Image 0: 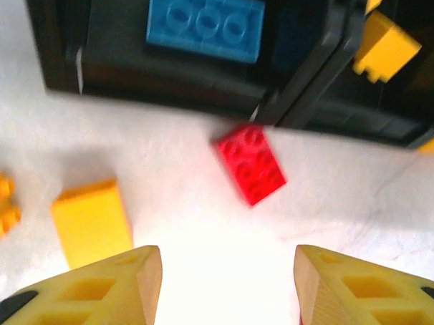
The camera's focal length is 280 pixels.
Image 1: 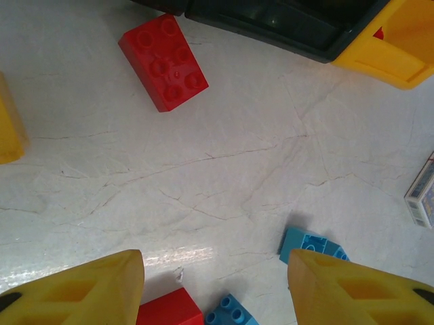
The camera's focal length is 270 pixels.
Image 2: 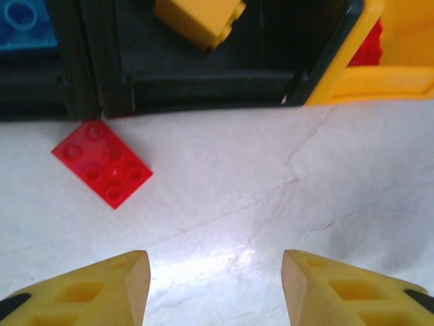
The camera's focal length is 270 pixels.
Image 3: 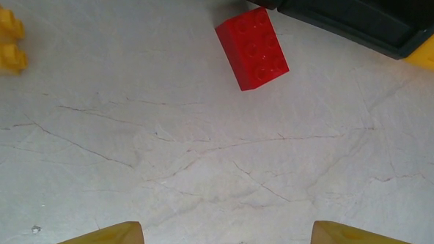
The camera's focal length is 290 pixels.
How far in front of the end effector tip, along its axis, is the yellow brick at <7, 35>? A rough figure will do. That'd be 3 inches.
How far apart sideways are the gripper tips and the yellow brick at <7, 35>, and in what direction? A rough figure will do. Roughly 4 inches left for the yellow brick at <7, 35>.
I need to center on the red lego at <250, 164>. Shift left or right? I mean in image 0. Right, I think.
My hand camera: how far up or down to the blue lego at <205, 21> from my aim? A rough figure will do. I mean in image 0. Roughly 3 inches up.
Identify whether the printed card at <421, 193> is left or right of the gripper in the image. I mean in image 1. From what I can see, right.
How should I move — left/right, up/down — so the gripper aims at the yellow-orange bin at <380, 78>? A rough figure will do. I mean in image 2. Move 4 inches right and 2 inches up to align with the yellow-orange bin at <380, 78>.
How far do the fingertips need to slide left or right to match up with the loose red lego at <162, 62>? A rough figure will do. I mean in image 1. Estimate: 1 inch left.
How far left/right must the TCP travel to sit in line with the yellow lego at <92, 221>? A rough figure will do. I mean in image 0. That's 3 inches left.
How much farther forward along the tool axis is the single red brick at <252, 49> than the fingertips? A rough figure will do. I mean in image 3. 5 inches.
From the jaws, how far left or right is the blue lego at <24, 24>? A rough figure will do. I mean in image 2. Looks like 4 inches left.
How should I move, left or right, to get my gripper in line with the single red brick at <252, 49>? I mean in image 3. Looks like right.
